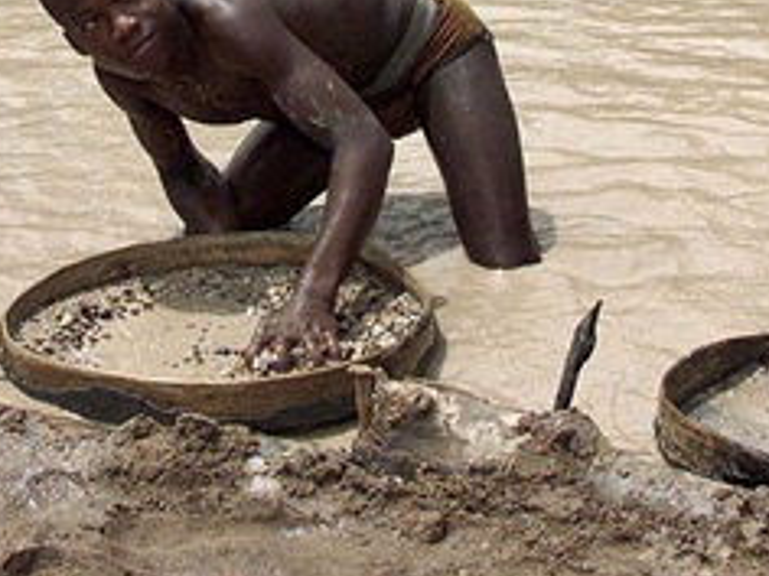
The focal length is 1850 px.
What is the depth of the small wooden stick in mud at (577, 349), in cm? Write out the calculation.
Endpoints: (597, 300), (560, 411)
Real span: about 18.0 cm
Span in pixels = sqrt((597 - 560)^2 + (411 - 300)^2) = 117 px
Distance from the camera = focal length * real span / span in pixels = 1850 * 18.0 / 117 = 284.6 cm
